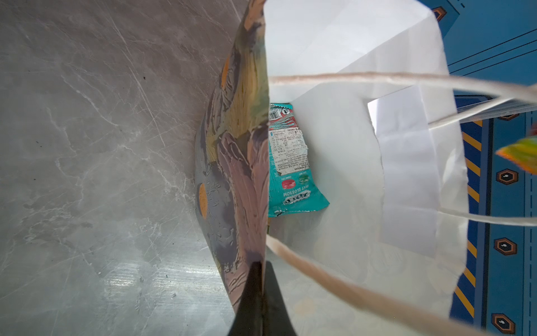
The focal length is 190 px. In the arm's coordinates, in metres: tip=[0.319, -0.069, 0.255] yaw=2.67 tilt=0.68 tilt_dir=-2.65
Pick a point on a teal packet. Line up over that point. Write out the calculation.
Teal packet: at (295, 196)
Going straight down, the gripper lands at: (248, 255)
Gap right in the picture ~ 0.107 m
Gap up in the picture ~ 0.022 m
Picture right, in the arm's axes = (cos(yaw), sin(yaw)) = (cos(2.67), sin(2.67)) = (-0.891, 0.454)
Picture up, in the arm's axes = (-sin(yaw), cos(yaw)) = (-0.454, -0.891)
Move = gap right * picture right + gap up * picture up = 0.107 * (-0.891, 0.454) + 0.022 * (-0.454, -0.891) = (-0.105, 0.029) m
Goal = tip + move = (0.319, -0.069) + (-0.105, 0.029) = (0.214, -0.040) m
Distance to move = sqrt((-0.105)**2 + 0.029**2) = 0.109 m
Lined up to begin with (within 0.02 m)? 0.109 >= 0.02, so no
